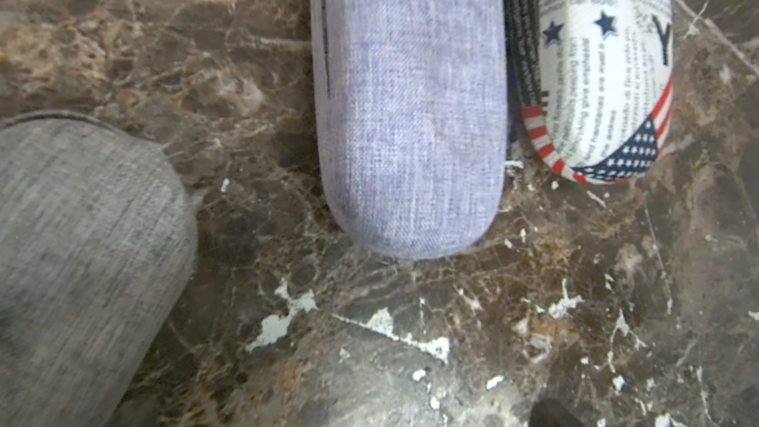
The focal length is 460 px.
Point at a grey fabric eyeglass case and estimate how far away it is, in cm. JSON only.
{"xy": [410, 95], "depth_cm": 12.3}
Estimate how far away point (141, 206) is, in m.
0.109
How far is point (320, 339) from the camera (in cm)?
14.5
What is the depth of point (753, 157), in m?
0.218
